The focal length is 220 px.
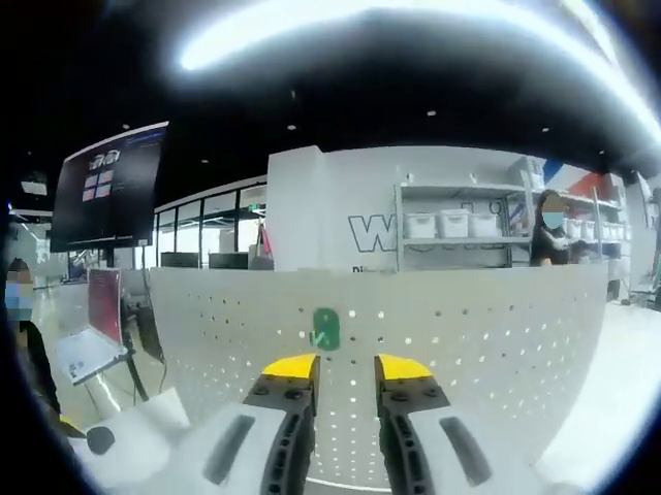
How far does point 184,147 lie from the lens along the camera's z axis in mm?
2238

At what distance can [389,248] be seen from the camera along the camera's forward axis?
264.3 cm

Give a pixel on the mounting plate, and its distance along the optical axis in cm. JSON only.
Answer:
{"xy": [485, 351], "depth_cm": 16.4}

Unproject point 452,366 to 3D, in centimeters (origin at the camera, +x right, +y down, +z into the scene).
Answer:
(10.5, 10.9, 17.1)

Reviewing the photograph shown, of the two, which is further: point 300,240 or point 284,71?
point 300,240

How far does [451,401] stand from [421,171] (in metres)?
2.805

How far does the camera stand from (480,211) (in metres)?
2.339

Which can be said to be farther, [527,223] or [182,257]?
[182,257]

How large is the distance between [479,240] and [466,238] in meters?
0.165

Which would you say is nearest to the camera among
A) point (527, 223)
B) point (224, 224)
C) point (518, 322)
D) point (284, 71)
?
point (518, 322)

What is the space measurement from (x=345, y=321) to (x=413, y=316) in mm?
62

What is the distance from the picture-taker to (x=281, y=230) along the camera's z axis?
272.9cm

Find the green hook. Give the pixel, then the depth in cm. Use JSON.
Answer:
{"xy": [325, 329], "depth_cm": 19.8}

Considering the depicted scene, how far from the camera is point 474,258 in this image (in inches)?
88.54

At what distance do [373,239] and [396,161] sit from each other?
1083mm

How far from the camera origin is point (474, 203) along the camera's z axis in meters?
2.366

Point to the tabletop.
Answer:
(145,423)

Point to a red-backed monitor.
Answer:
[103,304]

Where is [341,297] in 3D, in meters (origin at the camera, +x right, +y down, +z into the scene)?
(-0.002, 0.040, 0.195)

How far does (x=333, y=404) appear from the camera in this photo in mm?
199

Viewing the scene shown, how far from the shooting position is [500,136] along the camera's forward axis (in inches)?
79.48
